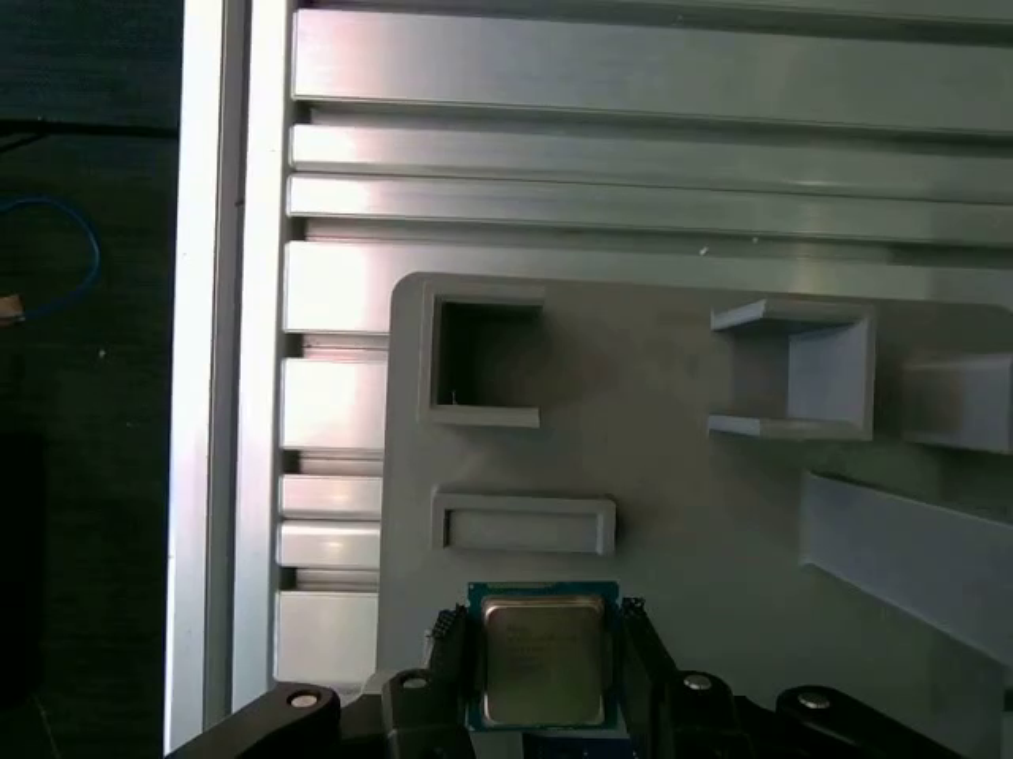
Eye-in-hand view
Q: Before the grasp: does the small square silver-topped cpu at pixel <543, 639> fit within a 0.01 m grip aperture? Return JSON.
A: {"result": false}
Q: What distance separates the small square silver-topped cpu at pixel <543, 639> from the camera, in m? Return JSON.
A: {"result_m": 0.143}
